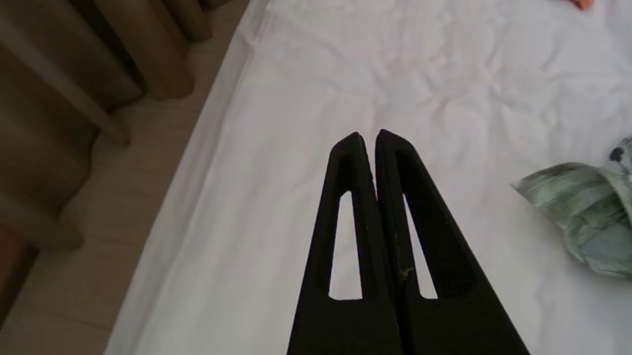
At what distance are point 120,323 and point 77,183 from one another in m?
0.912

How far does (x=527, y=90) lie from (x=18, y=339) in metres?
1.252

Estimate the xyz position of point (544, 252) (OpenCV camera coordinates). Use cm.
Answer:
(22.0, 7.2, 47.4)

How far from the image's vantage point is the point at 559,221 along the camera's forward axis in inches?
17.88

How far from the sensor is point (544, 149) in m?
0.525

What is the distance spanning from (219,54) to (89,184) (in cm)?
52.1

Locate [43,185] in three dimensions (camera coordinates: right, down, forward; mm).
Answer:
(-683, 21, 1261)

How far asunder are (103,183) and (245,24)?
85.4 centimetres

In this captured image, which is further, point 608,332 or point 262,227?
point 262,227

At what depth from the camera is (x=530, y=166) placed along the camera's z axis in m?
0.519

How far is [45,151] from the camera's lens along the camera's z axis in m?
1.220

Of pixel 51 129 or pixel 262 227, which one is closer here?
pixel 262 227

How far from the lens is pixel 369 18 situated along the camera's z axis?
2.136 feet

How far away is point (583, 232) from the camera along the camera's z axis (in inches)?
17.52

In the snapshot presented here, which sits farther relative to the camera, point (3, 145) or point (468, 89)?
point (3, 145)

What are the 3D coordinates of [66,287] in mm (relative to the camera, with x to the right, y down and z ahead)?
(-615, 271, 1244)

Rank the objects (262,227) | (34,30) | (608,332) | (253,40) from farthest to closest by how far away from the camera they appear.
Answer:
(34,30)
(253,40)
(262,227)
(608,332)

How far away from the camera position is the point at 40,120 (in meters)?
1.207

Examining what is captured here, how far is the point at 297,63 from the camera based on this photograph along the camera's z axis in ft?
2.100

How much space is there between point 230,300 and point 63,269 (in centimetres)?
93.7

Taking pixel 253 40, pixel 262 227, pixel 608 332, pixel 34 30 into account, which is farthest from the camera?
pixel 34 30

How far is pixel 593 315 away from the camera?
440 millimetres

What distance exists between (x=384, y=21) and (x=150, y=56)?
840 millimetres
